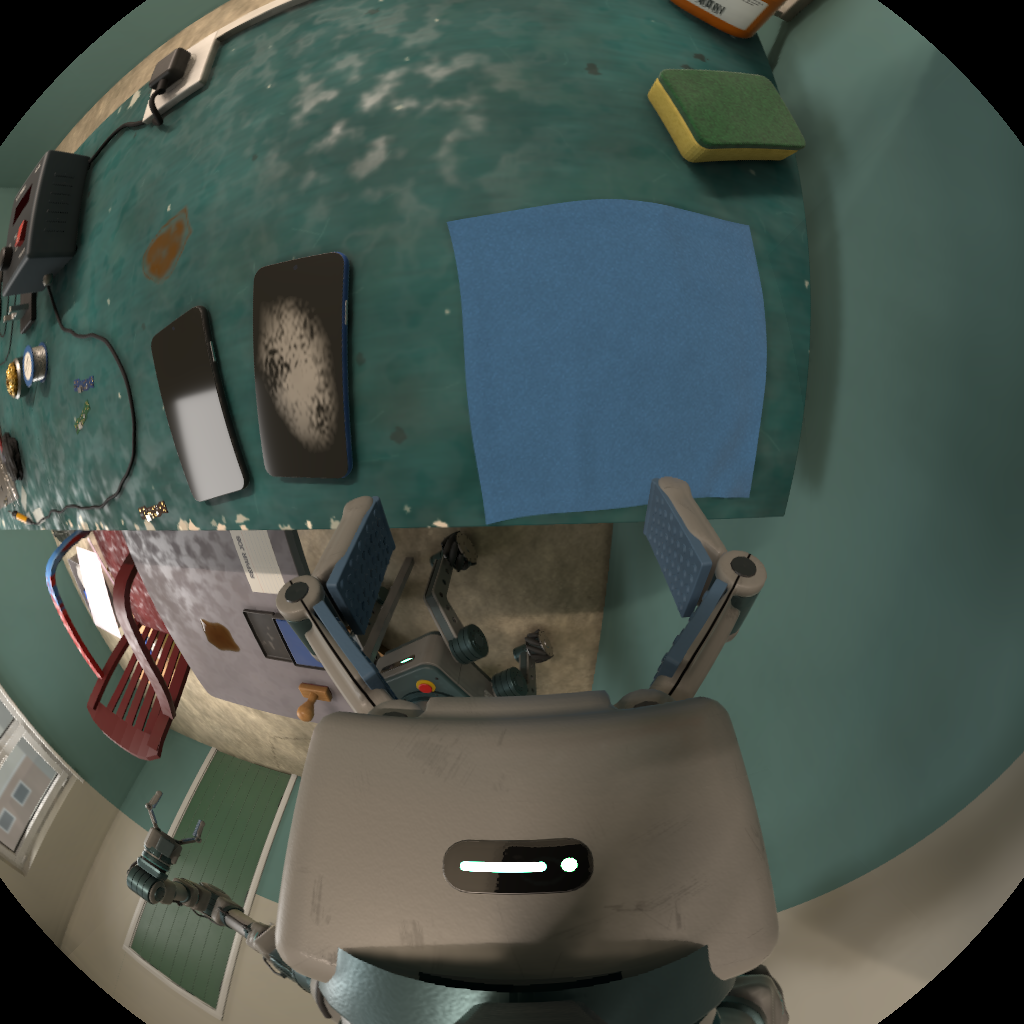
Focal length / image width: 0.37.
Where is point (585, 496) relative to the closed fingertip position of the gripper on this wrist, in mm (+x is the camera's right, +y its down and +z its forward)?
(47, -11, 113)

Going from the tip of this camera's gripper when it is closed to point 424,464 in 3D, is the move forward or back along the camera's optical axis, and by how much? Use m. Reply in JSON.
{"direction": "forward", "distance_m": 0.106}

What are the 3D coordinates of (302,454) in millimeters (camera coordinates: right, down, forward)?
(-143, -39, 230)

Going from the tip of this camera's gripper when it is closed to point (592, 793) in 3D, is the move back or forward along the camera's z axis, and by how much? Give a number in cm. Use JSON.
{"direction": "back", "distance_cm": 9.6}

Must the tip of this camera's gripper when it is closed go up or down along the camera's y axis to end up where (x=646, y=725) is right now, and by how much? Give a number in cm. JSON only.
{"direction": "down", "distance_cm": 3.2}

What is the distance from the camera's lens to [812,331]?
0.24 meters

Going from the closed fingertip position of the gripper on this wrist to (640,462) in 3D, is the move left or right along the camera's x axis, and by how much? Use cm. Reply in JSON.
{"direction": "right", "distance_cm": 8.3}

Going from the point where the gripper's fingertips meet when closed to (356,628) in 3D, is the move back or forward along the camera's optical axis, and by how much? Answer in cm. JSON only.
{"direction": "back", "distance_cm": 2.9}

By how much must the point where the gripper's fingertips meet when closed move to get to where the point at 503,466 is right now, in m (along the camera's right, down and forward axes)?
(-0.007, -0.029, 0.105)

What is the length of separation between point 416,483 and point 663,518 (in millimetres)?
174

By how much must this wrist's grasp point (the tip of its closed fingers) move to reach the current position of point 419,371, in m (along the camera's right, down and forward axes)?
(-0.059, -0.087, 0.081)

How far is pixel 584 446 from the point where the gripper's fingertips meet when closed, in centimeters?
11.6

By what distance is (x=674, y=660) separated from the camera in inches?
2.79

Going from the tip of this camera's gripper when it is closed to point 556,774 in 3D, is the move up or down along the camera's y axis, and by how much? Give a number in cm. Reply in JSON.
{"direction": "down", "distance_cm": 3.6}

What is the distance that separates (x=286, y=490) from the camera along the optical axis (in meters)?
0.25

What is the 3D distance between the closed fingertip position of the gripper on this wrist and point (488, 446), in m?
0.11

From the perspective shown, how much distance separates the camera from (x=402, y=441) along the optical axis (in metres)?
0.24

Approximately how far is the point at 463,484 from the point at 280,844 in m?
2.85

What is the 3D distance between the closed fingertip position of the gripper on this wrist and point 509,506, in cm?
11.7

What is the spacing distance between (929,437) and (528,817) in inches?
11.67
